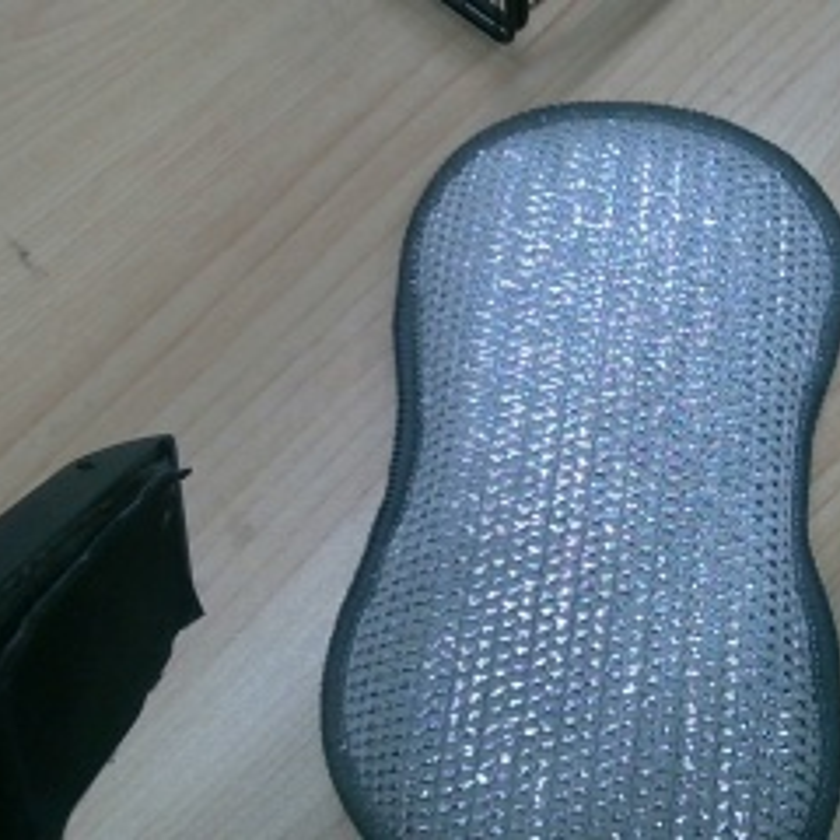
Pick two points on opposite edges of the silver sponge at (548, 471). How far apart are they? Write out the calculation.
True span ≈ 8.6 cm
Edge pixels: (395, 468), (808, 477)
Apparent span = √((808 − 395)² + (477 − 468)²) = 413 px
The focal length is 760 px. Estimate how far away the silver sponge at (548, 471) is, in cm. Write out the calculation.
Depth = focal length × true span / apparent span = 760 × 8.6 / 413 = 15.8 cm
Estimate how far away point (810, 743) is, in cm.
14.0
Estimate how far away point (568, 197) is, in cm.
17.6
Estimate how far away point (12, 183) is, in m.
0.21
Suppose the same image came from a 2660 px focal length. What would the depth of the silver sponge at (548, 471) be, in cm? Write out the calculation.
Depth = focal length × true span / apparent span = 2660 × 8.6 / 413 = 55.4 cm
